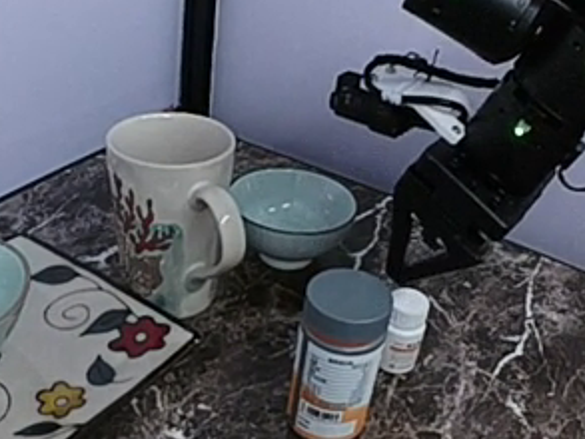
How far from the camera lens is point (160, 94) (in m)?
0.86

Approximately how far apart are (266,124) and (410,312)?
18.35 inches

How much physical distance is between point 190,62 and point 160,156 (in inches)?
15.53

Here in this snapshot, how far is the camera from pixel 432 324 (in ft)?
1.80

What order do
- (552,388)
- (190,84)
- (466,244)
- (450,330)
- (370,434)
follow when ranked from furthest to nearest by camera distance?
(190,84) → (450,330) → (552,388) → (370,434) → (466,244)

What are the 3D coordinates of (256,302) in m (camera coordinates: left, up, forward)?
(0.029, -0.067, 0.550)

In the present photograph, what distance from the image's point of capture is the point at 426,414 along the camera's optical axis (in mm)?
461

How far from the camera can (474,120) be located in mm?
382

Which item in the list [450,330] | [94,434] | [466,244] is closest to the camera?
[466,244]

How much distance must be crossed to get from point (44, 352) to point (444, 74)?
0.33m

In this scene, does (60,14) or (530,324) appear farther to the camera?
(60,14)

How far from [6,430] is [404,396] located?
0.27 metres

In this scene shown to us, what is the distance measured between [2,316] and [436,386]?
306mm

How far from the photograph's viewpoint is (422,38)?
2.364 feet

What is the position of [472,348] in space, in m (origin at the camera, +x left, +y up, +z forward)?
(-0.144, -0.102, 0.528)

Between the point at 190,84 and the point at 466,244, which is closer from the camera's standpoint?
the point at 466,244

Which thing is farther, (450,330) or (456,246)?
(450,330)

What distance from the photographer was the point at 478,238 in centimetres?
38.2

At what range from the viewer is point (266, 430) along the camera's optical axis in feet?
1.43

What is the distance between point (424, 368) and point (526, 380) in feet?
0.27

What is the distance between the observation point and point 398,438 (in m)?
0.44

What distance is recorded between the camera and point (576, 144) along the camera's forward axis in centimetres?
35.6

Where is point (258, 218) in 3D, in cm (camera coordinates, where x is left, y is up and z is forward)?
(3.0, 0.1, 60.1)
